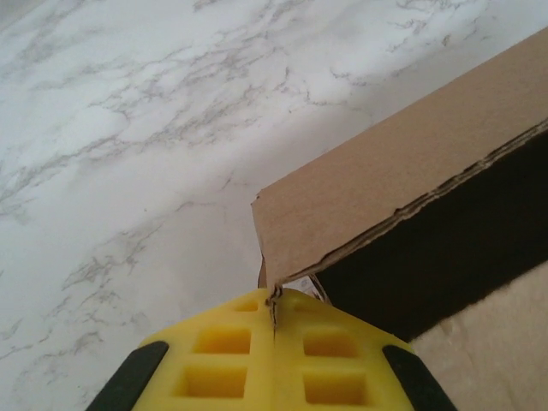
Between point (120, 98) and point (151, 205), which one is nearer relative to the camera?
point (151, 205)

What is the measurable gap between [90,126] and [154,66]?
0.297 feet

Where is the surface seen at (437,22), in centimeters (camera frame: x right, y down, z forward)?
(15.6, -17.2, 31.4)

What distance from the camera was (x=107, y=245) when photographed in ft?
0.958

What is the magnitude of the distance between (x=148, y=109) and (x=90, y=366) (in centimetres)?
23.4

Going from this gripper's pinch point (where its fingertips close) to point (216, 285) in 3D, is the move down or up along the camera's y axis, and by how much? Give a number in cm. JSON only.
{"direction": "down", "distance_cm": 3.5}

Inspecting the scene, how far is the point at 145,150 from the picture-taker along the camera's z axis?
31.8 centimetres

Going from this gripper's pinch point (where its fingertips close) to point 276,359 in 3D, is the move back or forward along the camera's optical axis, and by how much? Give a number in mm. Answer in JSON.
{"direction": "back", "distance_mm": 34}

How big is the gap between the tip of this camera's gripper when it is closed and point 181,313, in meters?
0.191

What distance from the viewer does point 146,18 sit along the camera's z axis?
376 millimetres

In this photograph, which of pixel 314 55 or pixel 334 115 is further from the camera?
pixel 314 55

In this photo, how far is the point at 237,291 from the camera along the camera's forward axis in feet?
0.858

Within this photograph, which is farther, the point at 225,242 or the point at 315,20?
the point at 315,20

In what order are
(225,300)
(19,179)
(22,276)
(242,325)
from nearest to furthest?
(242,325) → (225,300) → (22,276) → (19,179)

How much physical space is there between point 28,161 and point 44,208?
0.197 ft

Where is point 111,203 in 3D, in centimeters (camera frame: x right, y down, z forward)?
(-14.7, -0.1, 30.5)

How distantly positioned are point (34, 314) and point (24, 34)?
0.334 meters

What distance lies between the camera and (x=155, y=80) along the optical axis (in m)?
0.344

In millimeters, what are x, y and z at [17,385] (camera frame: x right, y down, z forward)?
(-203, 144, 264)

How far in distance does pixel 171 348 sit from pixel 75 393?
26.3 centimetres

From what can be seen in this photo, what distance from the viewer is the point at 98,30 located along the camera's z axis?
1.252 ft

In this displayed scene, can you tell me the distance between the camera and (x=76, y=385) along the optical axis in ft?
0.844

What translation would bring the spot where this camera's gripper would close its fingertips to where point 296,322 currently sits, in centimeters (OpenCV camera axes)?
(0.4, -0.4, -2.3)

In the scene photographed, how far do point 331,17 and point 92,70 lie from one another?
0.859 ft

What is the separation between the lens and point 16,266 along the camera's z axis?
0.299 metres

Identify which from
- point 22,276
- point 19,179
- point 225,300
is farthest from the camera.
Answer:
point 19,179

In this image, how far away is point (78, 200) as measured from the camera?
1.021ft
